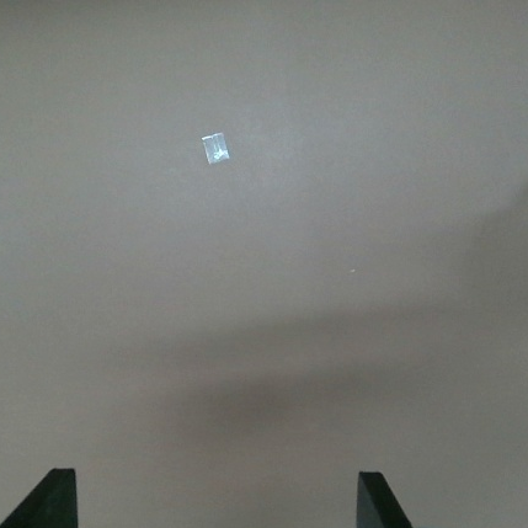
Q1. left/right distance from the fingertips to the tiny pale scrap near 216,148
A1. Left by 0.027 m

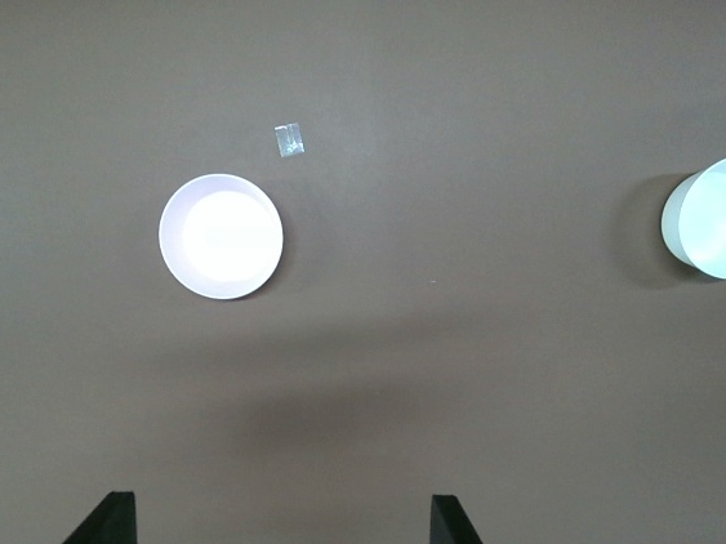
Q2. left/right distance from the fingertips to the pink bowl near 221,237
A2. Left by 0.090 m

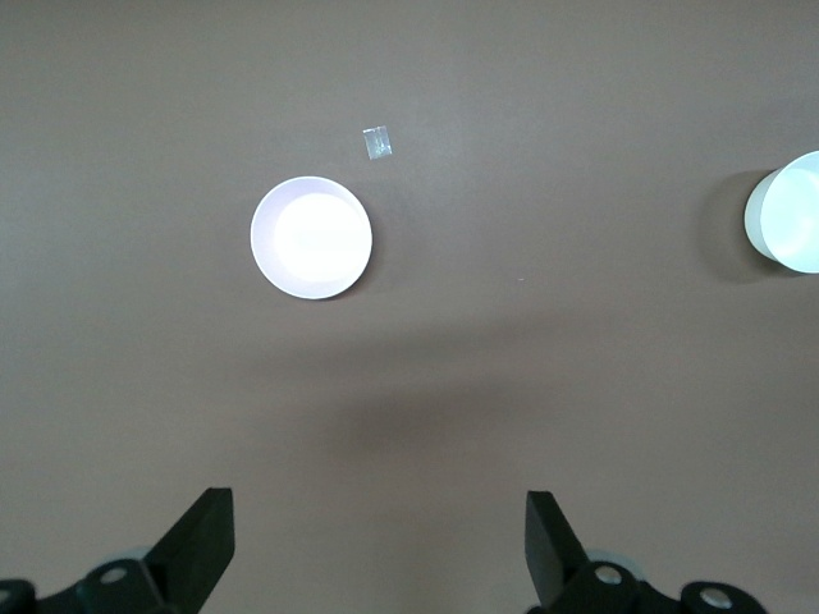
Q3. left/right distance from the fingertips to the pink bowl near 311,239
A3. Left by 0.098 m

